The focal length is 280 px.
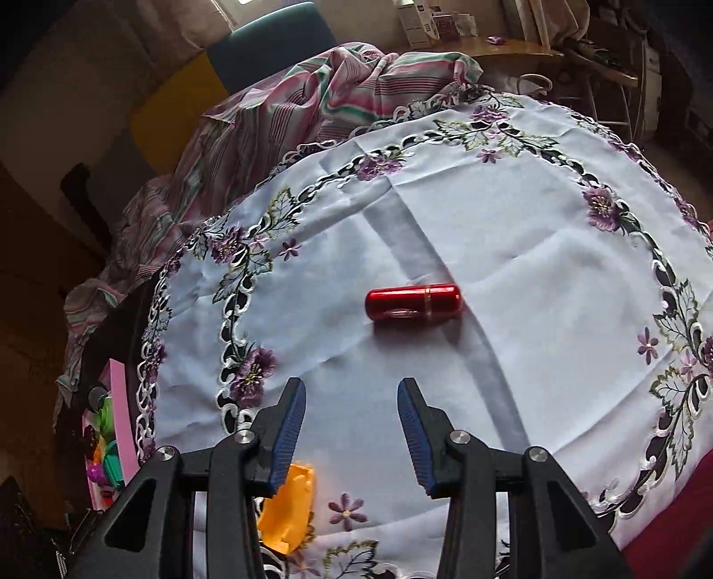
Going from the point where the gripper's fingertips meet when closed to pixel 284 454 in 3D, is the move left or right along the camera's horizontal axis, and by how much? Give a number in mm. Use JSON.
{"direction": "left", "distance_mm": 22}

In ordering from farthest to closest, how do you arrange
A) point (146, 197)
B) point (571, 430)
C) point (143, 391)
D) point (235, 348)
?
point (146, 197)
point (143, 391)
point (235, 348)
point (571, 430)

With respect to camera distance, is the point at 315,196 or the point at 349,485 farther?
the point at 315,196

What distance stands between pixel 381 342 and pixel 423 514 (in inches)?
5.16

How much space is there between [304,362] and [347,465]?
0.09m

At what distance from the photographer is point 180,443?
0.23 metres

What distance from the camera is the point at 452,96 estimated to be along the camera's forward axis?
333mm

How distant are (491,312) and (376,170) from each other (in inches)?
9.06

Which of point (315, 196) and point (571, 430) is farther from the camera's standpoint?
point (315, 196)

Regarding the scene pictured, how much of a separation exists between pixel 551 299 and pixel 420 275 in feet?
0.37

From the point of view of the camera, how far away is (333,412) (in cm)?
19.5

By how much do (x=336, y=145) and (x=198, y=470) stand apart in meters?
0.45

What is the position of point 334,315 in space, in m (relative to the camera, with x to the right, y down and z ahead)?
(-0.014, 0.004, 0.237)

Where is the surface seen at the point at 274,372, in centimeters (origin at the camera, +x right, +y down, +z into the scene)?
(-6.7, 5.5, 23.2)

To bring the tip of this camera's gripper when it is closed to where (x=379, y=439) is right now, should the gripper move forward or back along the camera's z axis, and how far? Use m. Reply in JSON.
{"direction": "forward", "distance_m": 0.044}

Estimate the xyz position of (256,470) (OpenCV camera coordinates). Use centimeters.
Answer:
(-2.7, 4.5, 6.5)

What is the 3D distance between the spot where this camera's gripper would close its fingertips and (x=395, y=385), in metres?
0.07

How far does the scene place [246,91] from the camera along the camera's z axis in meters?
0.52

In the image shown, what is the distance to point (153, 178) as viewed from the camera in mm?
708

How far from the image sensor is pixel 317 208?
31.6cm

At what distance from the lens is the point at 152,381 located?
29.1 centimetres

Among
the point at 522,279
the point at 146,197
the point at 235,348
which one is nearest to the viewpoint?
the point at 522,279

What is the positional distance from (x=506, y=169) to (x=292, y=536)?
1.299 feet

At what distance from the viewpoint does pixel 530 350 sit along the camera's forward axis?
160mm

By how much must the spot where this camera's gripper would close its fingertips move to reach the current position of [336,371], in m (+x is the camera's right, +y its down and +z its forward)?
(-0.012, 0.012, 0.082)

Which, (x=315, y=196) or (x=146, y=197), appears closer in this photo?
(x=315, y=196)

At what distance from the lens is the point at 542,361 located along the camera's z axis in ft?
0.50
